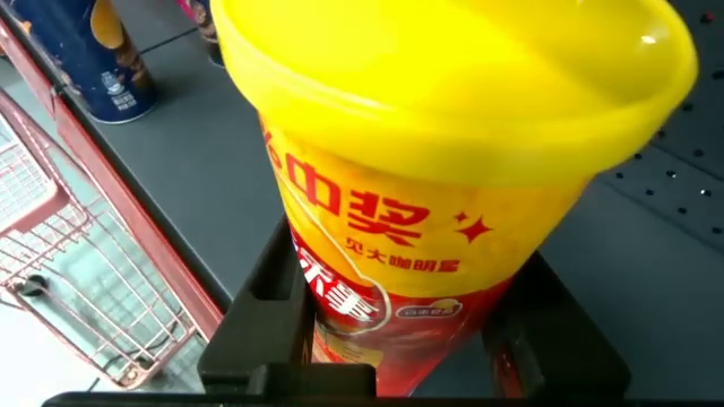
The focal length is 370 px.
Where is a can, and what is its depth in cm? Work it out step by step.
Position in the image: (74, 27)
Edge pixels: (55, 70), (122, 26)
Size in pixels = √((122 − 55)² + (70 − 26)²) = 80 px
Physical size ≈ 6.3 cm
Depth = focal length × physical size ÷ size in pixels = 370 × 6.3 ÷ 80 = 29.1 cm
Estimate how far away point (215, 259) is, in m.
0.270
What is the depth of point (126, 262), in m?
1.209
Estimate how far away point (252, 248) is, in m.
0.276
